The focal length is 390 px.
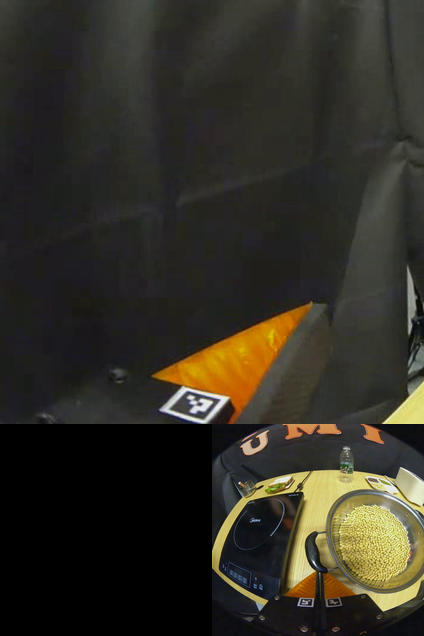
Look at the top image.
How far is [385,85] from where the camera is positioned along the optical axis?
80.3cm

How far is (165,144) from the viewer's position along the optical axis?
0.53 m

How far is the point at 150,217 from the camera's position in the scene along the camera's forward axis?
0.54 meters

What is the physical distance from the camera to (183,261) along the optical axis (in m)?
0.58

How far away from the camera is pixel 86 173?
18.98 inches

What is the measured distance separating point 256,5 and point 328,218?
18.69 inches

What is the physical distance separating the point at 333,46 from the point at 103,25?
486 millimetres

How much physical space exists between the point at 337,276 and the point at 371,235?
143 mm

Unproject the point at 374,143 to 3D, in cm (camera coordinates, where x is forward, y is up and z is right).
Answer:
(80.6, 17.9, 37.3)

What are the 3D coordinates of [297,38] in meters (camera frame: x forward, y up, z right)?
(0.618, 0.354, 0.133)

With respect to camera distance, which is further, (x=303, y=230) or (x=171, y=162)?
(x=303, y=230)

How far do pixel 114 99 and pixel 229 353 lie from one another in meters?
0.43

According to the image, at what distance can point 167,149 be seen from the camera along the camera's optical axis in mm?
531

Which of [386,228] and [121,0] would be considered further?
[386,228]

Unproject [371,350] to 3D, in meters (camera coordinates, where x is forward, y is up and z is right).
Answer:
(0.892, -0.428, 0.364)

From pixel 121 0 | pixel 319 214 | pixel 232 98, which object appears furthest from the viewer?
pixel 319 214

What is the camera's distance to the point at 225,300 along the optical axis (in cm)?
62.5

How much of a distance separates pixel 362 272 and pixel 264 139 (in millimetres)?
448

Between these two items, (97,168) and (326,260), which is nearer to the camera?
(97,168)

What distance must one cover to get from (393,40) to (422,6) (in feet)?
0.44

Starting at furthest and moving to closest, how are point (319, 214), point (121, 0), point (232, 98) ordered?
point (319, 214) → point (232, 98) → point (121, 0)

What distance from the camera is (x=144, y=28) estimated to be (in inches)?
18.50

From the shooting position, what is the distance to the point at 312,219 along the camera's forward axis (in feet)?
2.34
